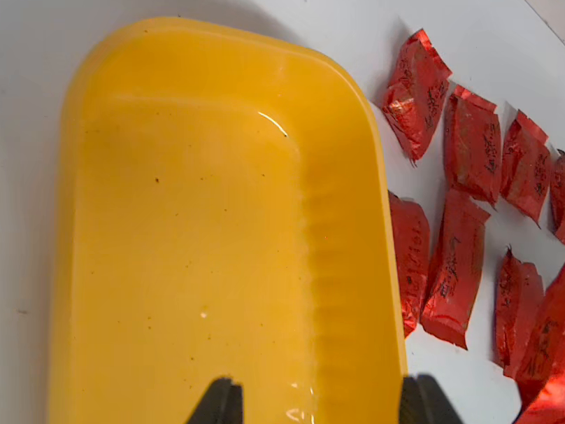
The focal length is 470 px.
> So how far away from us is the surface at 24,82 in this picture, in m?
0.227 m or so.
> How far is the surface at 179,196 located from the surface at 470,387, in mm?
About 275 mm apart.
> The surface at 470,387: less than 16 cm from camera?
No.
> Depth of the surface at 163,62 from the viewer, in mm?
About 224 mm from the camera.
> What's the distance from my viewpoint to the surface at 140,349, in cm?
Approximately 24.5 cm.
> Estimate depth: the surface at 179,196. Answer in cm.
Close to 26.1 cm.
